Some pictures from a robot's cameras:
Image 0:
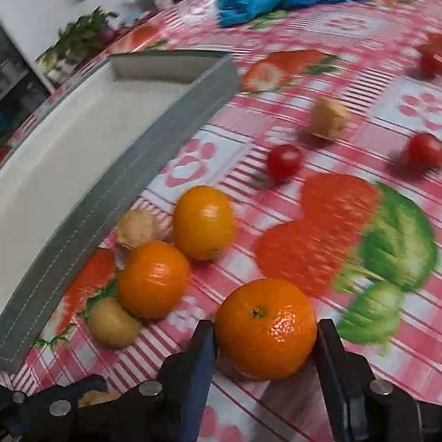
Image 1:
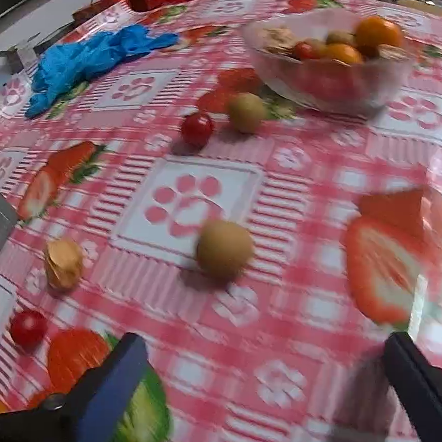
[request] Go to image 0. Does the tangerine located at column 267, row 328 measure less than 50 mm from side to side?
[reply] Yep
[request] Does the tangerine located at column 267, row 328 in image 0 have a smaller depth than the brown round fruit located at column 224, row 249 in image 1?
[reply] Yep
